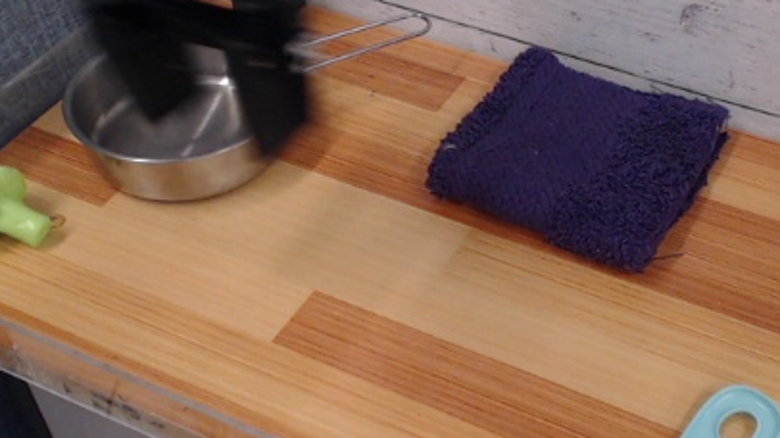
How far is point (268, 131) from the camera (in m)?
0.381
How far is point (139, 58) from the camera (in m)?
0.406
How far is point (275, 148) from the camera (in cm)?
38.8
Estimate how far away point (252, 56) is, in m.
0.359
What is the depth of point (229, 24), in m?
0.373
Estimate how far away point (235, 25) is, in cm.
37.2
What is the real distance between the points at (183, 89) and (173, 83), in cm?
0.5
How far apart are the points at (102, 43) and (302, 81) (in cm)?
7.2
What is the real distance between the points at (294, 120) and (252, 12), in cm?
4.6
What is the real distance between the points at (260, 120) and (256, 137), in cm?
1.1
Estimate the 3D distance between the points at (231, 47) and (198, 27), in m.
0.027
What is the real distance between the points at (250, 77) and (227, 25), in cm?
2.1
